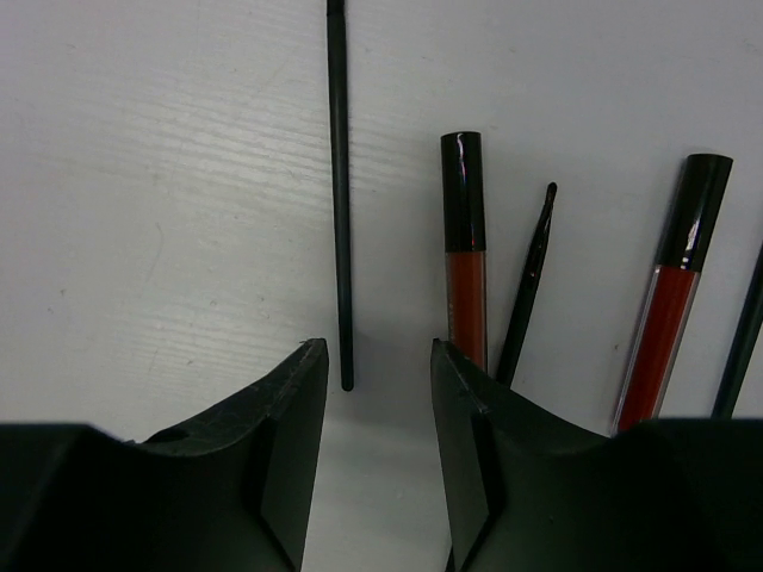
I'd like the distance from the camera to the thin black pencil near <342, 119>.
6.1in.
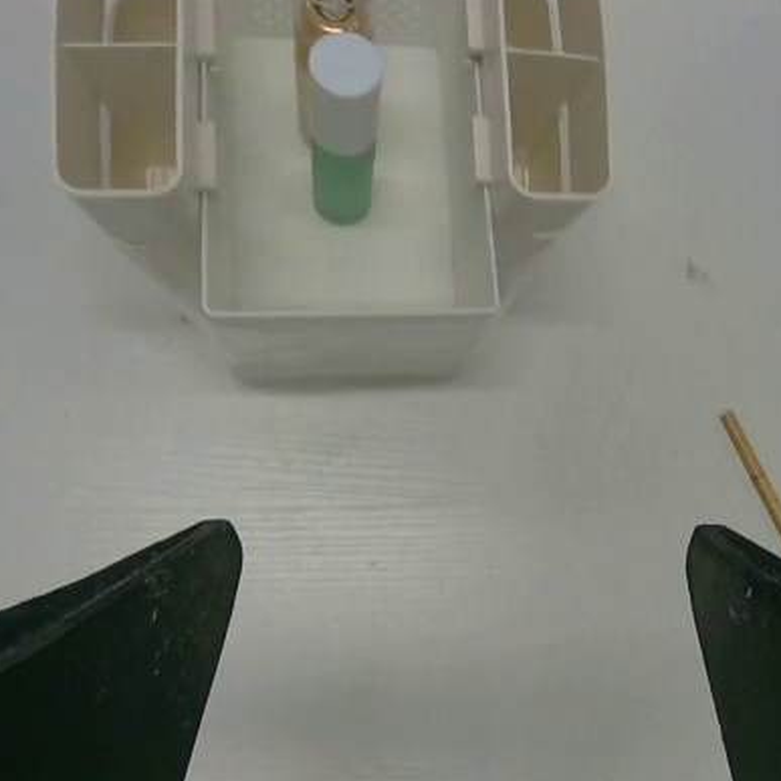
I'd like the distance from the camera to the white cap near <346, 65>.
12.4in.
